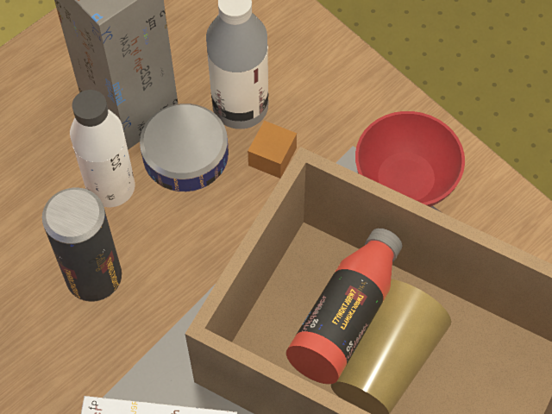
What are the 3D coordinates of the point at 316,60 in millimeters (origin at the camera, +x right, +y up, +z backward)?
(42, 152, -1247)

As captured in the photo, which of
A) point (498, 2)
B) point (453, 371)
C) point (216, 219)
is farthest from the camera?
point (498, 2)

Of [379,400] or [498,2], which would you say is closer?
[379,400]

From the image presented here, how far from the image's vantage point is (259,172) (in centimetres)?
118.7

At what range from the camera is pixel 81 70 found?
1149 millimetres

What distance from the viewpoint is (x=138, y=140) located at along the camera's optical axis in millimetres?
1199

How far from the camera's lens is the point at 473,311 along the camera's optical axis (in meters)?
1.113

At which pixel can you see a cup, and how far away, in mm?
(392,349), 1020 mm

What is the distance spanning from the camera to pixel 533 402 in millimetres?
1073

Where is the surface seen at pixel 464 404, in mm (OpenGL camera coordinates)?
(168, -176, -1072)

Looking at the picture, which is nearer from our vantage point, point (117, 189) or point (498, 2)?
point (117, 189)

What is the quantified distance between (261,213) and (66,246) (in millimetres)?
167

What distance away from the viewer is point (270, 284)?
3.695 ft

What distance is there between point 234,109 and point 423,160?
0.193m

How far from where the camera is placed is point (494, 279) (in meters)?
1.054

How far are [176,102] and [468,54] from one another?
1.242 metres

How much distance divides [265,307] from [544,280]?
260 mm

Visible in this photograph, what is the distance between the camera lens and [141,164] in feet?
3.909
